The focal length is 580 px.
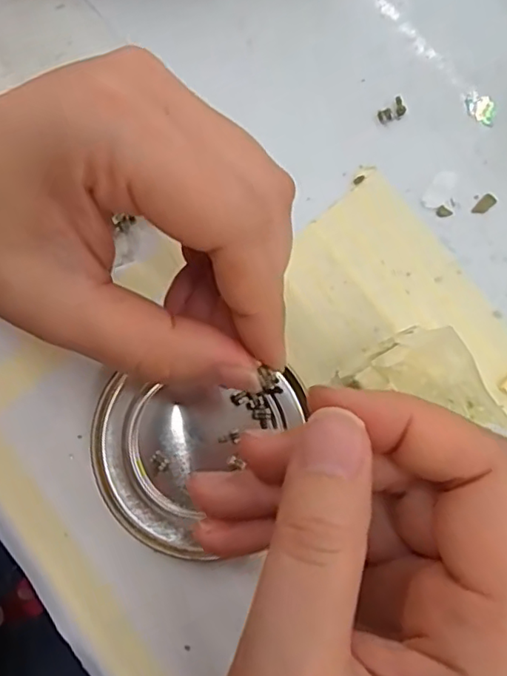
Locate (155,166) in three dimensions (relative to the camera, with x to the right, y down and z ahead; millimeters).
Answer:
(-22, -38, 124)

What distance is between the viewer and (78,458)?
21.0 cm

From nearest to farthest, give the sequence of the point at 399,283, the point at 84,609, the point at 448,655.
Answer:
1. the point at 448,655
2. the point at 84,609
3. the point at 399,283

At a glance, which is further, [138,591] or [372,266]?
[372,266]

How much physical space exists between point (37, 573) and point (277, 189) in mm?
158

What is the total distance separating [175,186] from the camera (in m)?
0.13

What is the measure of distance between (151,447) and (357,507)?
0.11 m

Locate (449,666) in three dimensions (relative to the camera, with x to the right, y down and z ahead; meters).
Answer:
(0.038, 0.065, 0.120)

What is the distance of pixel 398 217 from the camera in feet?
0.79

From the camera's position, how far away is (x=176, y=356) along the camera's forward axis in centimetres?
14.8

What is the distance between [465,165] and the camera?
0.809 feet

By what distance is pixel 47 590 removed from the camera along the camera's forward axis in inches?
7.99

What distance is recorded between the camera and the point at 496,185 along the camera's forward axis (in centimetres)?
24.6

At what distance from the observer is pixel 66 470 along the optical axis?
20.8cm

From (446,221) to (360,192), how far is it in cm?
3.7

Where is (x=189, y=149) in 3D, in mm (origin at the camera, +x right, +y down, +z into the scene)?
(-15, -43, 128)

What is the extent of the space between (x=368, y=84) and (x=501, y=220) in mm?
80

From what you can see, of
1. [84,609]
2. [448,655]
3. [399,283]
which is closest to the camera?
[448,655]

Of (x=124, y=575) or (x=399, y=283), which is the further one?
(x=399, y=283)

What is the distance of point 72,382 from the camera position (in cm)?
21.5

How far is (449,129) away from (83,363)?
181 mm

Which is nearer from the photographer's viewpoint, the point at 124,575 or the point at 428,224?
the point at 124,575
